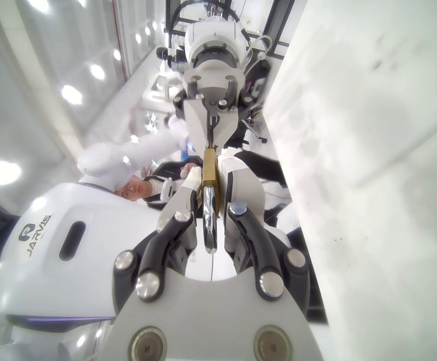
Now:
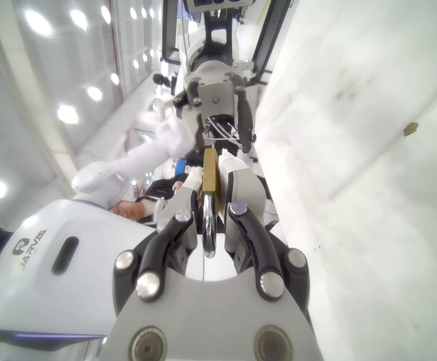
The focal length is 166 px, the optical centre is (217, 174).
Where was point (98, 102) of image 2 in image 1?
[101, 81]
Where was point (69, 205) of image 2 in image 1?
[75, 189]
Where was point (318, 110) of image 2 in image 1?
[349, 84]
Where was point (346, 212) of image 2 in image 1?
[377, 203]
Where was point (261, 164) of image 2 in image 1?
[275, 146]
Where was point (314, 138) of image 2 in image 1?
[342, 117]
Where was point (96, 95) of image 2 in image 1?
[99, 74]
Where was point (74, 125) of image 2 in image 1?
[78, 106]
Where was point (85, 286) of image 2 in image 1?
[94, 270]
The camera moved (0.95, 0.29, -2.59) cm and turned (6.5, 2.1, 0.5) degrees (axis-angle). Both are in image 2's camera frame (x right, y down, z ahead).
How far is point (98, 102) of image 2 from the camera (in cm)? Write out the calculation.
In image 1: (101, 81)
Lens distortion: too large to triangulate
Depth ~ 396.0 cm
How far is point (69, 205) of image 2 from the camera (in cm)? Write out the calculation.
In image 1: (75, 189)
Lens distortion: too large to triangulate
Depth ~ 34.1 cm
